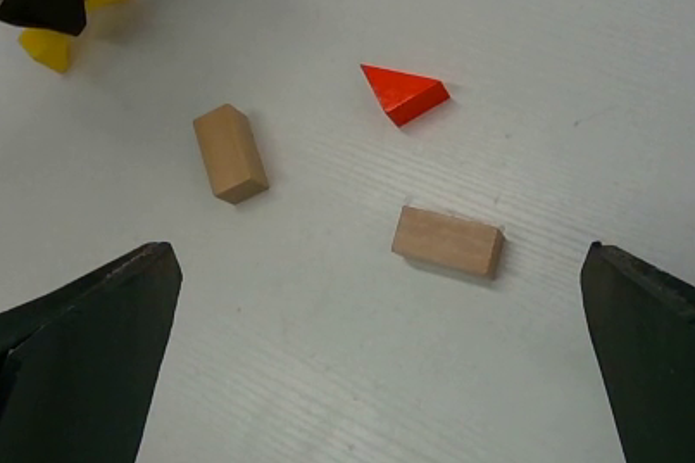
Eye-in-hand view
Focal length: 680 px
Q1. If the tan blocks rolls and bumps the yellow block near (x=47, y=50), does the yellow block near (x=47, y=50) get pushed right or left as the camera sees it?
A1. Left

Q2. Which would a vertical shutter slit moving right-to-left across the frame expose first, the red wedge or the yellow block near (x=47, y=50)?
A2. The red wedge

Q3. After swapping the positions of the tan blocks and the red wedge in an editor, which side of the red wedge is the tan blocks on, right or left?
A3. Right

